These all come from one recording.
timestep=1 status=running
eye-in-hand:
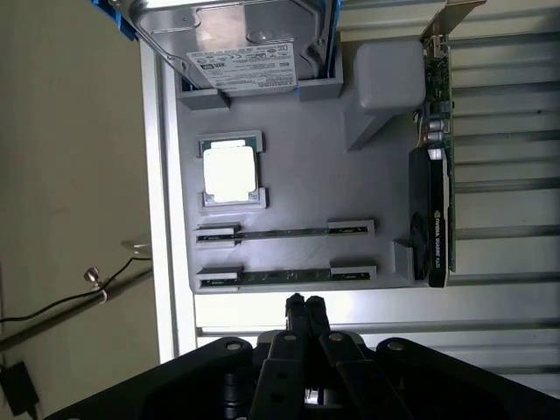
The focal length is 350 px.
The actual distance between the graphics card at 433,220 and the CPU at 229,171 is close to 15.7 cm.
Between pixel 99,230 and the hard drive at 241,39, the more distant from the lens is pixel 99,230.
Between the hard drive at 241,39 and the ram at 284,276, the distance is 17.8 cm.
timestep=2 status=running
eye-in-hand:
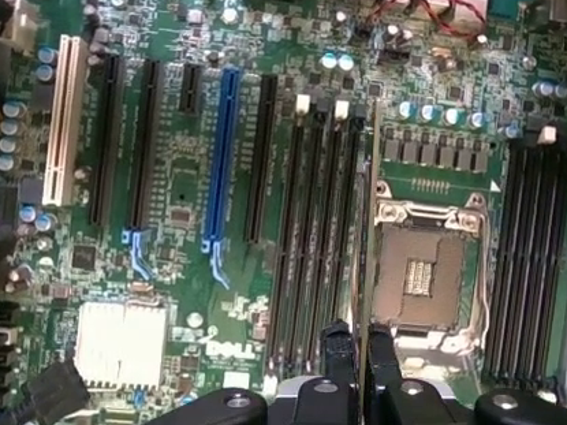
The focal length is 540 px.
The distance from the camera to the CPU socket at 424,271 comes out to 30.0 cm.
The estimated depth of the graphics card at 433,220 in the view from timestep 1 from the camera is 21.3 cm.
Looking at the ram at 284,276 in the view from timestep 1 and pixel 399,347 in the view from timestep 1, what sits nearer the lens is pixel 399,347 in the view from timestep 1.
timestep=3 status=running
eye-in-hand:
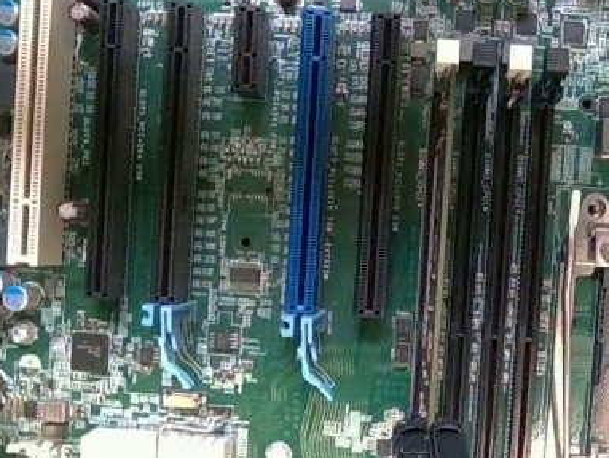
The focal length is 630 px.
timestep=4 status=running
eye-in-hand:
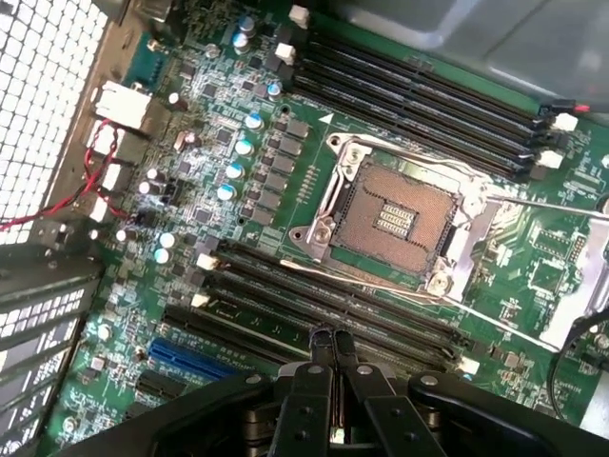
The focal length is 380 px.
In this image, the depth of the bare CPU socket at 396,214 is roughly 20.7 cm.
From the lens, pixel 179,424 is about 8.1 cm away.
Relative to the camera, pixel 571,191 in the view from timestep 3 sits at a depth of 18.5 cm.
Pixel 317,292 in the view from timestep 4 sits 20.9 cm from the camera.
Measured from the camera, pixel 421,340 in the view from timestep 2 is 30.0 cm away.
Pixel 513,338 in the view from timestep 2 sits 30.3 cm from the camera.
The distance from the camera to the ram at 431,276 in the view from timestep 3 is 18.8 cm.
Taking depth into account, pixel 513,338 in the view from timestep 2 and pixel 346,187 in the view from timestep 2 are 13.0 cm apart.
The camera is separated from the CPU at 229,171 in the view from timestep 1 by 28.1 cm.
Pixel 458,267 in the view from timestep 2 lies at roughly 30.0 cm from the camera.
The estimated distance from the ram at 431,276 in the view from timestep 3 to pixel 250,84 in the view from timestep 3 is 7.9 cm.
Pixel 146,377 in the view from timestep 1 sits 8.6 cm from the camera.
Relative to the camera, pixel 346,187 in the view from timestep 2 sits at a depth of 29.3 cm.
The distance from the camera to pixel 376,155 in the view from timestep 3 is 19.0 cm.
